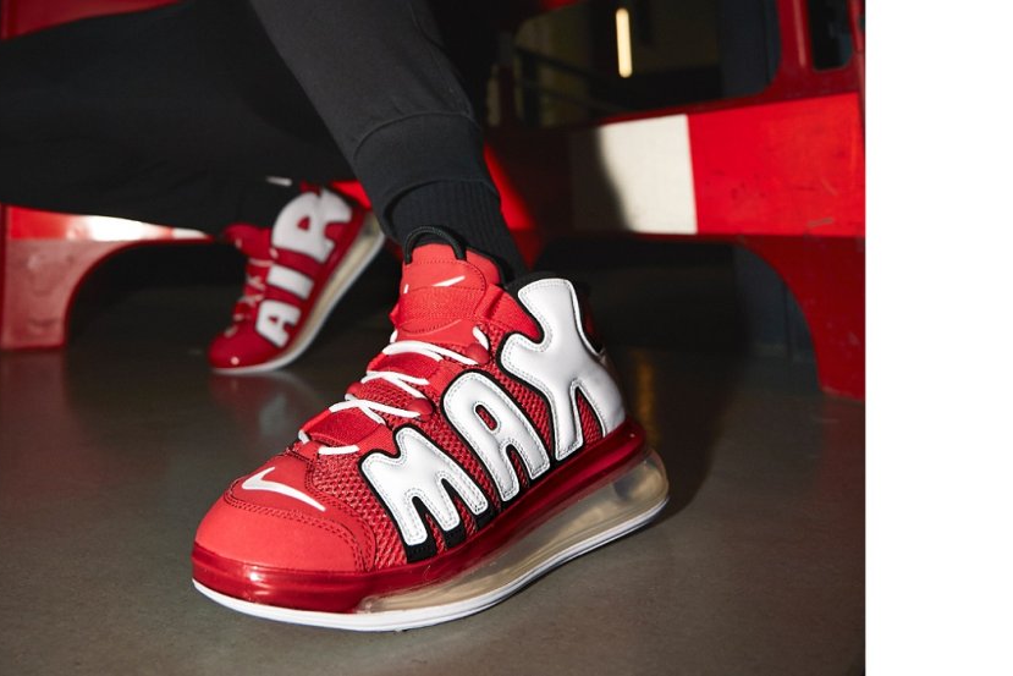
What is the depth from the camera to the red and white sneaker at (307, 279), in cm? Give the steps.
Edges: (340, 192), (211, 367)
Physical size parallel to the image plane ≈ 33.8 cm
Size in the image = √((340 − 211)² + (367 − 192)²) = 217 px
Focal length ≈ 970 px
Distance from the camera = focal length × physical size ÷ size in the image = 970 × 33.8 ÷ 217 = 151.1 cm
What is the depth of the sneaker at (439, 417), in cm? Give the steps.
Edges: (571, 281), (310, 626)
Physical size parallel to the image plane ≈ 26.9 cm
Size in the image = √((571 − 310)² + (626 − 281)²) = 433 px
Distance from the camera = focal length × physical size ÷ size in the image = 970 × 26.9 ÷ 433 = 60.3 cm
